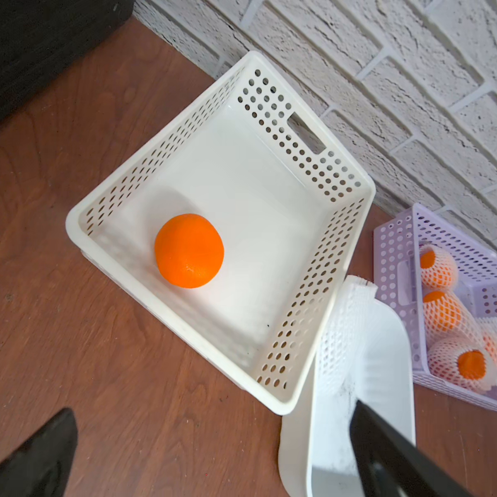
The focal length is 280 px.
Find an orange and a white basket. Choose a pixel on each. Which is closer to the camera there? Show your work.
Orange: pixel (190, 251), depth ≈ 29.0 cm
White basket: pixel (228, 166), depth ≈ 41.0 cm
Depths: 29.0 < 41.0
Closer: orange
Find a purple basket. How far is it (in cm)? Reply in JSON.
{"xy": [491, 287], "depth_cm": 57.9}
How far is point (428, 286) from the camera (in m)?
0.510
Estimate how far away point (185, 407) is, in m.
0.304
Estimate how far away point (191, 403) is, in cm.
30.7
